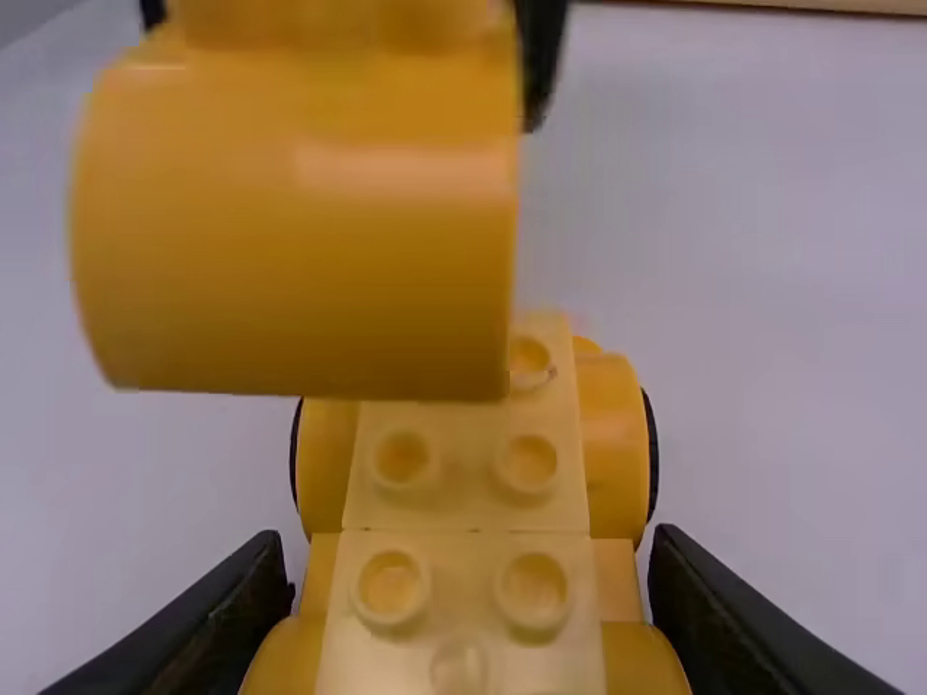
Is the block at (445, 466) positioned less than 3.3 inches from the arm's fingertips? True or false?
true
